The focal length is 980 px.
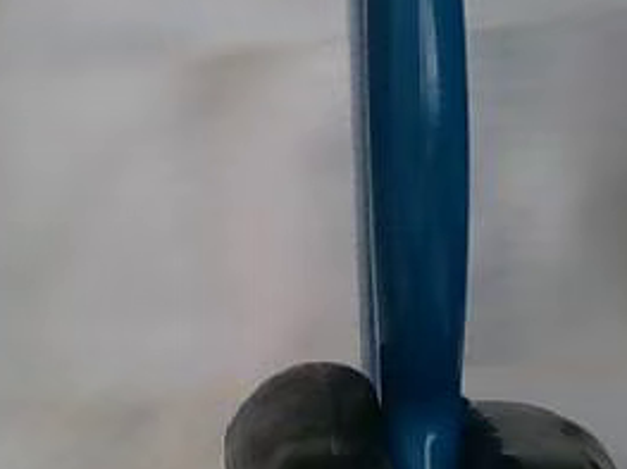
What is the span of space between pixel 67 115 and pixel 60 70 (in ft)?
0.125

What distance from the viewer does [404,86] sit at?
86 millimetres

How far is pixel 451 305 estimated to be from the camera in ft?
0.278

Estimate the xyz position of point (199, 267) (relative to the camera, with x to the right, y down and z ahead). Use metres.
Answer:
(-0.088, 0.027, 0.752)

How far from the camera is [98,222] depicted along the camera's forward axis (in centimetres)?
76.7

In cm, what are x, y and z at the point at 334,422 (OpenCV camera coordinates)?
(0.2, 1.6, 8.0)

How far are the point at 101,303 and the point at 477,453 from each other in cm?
69.9

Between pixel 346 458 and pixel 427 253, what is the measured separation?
2.0 centimetres

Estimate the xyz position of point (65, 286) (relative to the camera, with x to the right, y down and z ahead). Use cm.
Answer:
(-19.3, 4.2, 76.0)

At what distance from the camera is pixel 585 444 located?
78 mm

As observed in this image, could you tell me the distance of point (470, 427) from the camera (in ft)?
0.268

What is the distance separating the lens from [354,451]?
0.076 m

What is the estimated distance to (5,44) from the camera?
0.801 m

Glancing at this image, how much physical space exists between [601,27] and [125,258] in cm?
42.1

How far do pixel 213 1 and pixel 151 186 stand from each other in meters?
0.158

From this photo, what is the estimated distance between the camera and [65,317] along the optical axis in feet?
2.475

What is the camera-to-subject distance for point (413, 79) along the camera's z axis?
86 mm
